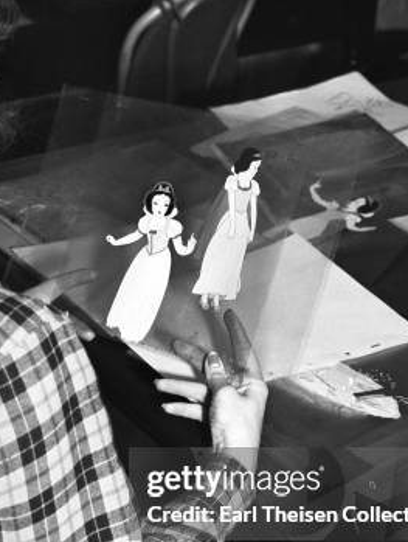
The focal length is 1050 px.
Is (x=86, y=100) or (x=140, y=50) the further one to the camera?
(x=140, y=50)

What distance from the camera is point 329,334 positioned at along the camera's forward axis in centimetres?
103

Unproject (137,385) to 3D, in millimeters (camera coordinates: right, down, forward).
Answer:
(-63, 109, 993)

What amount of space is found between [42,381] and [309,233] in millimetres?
462

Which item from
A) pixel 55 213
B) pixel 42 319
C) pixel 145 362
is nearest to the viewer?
pixel 42 319

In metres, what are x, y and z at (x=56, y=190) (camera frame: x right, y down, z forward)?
(-0.17, -0.09, 1.21)

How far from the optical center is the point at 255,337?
0.99 metres

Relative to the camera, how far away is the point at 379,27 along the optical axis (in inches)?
151

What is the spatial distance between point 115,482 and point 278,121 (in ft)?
2.37

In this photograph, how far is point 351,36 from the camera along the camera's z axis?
2.59 metres

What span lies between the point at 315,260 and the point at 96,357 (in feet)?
0.83

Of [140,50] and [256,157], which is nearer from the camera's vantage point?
[256,157]

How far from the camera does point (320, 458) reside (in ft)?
2.97

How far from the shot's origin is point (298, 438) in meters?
0.92

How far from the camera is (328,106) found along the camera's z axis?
4.92 ft

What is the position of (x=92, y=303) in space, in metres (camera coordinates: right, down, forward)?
(-0.11, 0.03, 1.03)

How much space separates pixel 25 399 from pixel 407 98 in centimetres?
103

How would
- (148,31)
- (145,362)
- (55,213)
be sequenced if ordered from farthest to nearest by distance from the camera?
(148,31)
(55,213)
(145,362)

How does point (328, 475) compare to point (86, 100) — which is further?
point (86, 100)

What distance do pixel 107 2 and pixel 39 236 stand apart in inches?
46.2

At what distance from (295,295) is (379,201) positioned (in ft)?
0.94

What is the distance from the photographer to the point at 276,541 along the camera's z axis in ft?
2.83

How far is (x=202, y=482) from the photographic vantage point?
96cm
